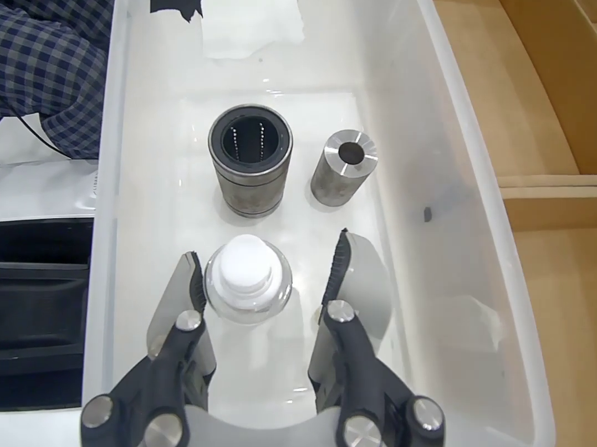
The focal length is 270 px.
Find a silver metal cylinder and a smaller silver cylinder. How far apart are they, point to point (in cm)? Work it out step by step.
Silver metal cylinder: at (250, 140), depth ≈ 18.4 cm
Smaller silver cylinder: at (348, 157), depth ≈ 18.6 cm
Difference in the image plane ≈ 7.0 cm
Depth difference = 18.6 - 18.4 = 0.2 cm
Distance = sqrt(difference in the image plane^2 + depth difference^2) = sqrt(7.0^2 + 0.2^2) = 7.0 cm
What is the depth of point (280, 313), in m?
0.206
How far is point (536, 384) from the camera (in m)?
0.104
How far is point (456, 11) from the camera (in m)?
0.281
